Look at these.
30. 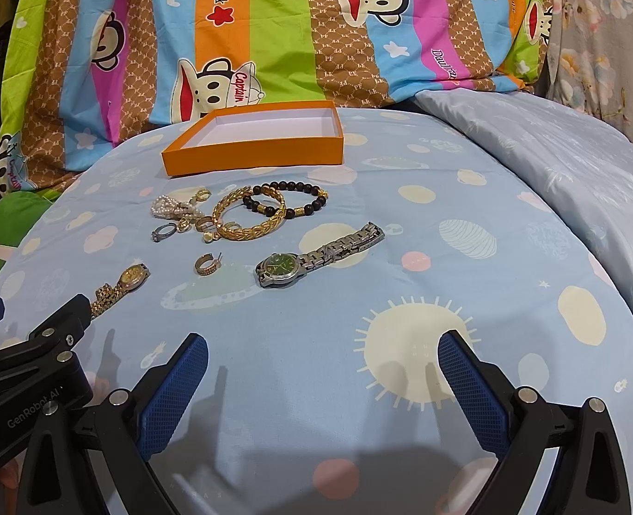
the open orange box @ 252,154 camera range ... 28.3cm.
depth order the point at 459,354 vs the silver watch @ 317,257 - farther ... The silver watch @ 317,257.
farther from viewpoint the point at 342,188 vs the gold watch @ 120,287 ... The point at 342,188.
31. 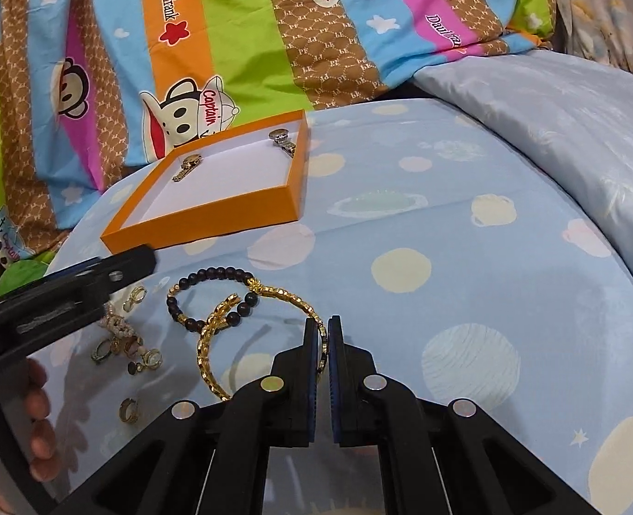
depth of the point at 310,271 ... 17.7cm.
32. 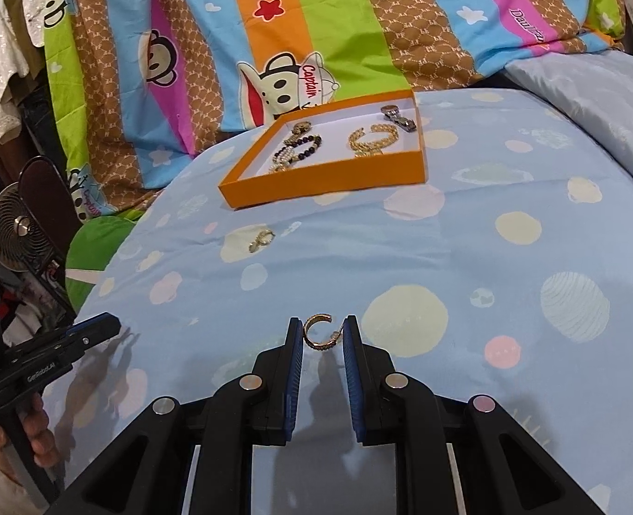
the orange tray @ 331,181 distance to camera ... 24.7cm.
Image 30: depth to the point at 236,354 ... 13.9cm.
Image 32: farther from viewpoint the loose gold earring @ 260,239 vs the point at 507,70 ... The point at 507,70.
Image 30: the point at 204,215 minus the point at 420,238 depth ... 3.1cm.
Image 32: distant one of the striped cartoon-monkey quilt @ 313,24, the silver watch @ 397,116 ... The striped cartoon-monkey quilt.
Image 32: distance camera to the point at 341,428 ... 12.1cm.
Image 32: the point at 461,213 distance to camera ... 18.7cm.
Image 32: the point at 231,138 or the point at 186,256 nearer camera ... The point at 186,256.
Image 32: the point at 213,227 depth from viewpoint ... 29.9cm.
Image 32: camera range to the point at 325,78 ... 50.3cm.
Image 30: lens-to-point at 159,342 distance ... 14.3cm.
